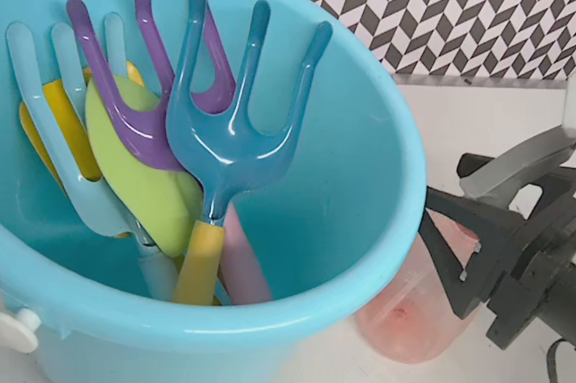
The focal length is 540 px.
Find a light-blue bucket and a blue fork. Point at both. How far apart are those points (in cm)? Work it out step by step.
Light-blue bucket: at (76, 282), depth ≈ 16.8 cm
Blue fork: at (221, 149), depth ≈ 29.3 cm
Offset across the image ≈ 6.6 cm
Depth offset = 29.3 − 16.8 = 12.5 cm
Straight-line distance = √(offset across the image² + depth offset²) = √(6.6² + 12.5²) = 14.1 cm
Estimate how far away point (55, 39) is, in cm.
26.9
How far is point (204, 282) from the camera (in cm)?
29.0
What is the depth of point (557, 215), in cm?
29.8
